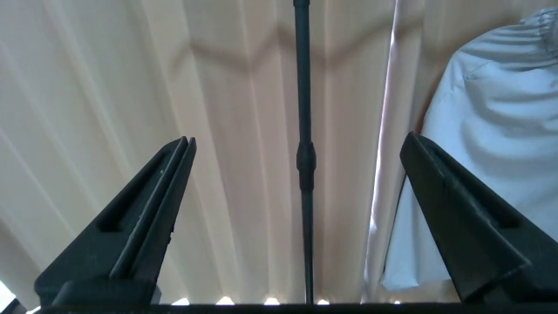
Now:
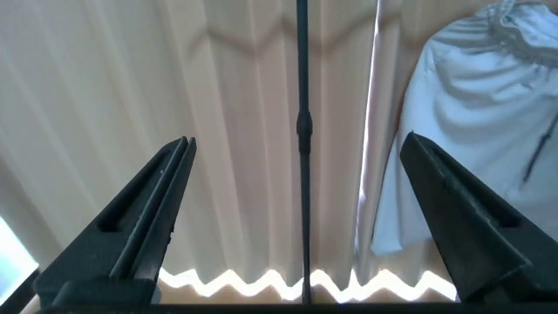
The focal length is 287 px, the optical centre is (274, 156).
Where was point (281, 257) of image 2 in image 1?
[281, 283]
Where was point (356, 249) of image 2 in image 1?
[365, 280]
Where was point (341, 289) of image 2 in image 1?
out of view
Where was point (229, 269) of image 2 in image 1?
[225, 296]
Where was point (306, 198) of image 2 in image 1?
[309, 238]
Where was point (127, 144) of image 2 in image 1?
[108, 167]
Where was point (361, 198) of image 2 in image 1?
[372, 228]
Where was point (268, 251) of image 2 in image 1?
[267, 276]
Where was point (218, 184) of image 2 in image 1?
[210, 210]
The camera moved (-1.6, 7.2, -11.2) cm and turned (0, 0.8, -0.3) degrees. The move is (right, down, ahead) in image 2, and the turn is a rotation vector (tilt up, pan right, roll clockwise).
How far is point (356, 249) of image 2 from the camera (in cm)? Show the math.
In image 1: (365, 280)
Lens distortion: small
Without the rotation = (365, 280) rotated by (0, -0.8, 0.3) degrees = (360, 280)
Disparity in y = 280 − 249 = 31 px
Pixels from centre = 280 − 156 = 124 px
Depth = (focal length × move down − pixels from centre × move ahead) / disparity = (287 × 7.2 − 124 × (-11.2)) / 31 = (2066.4 − (-1388.8)) / 31 = 3455.2 / 31 = 111.5 cm
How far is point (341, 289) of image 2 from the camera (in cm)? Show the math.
In image 1: out of view, so can't triangulate
Depth by eye ≈ 120.8 cm
